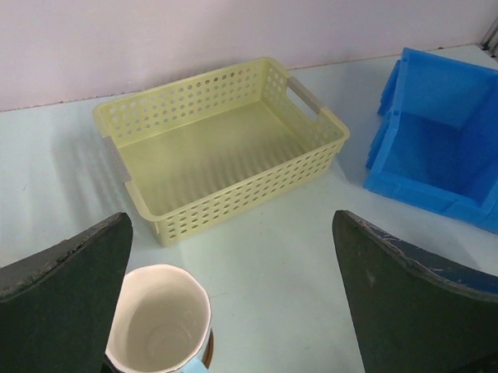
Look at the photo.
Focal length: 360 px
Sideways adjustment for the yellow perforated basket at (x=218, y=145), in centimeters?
Probably 2 cm left.
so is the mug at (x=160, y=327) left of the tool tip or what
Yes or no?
Yes.
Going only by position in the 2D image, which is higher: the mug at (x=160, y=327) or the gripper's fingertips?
In the 2D image, the gripper's fingertips appear higher than the mug at (x=160, y=327).
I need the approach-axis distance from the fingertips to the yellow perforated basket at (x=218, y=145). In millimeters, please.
Still 320 mm.
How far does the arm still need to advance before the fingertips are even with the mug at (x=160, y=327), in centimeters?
1 cm or so.
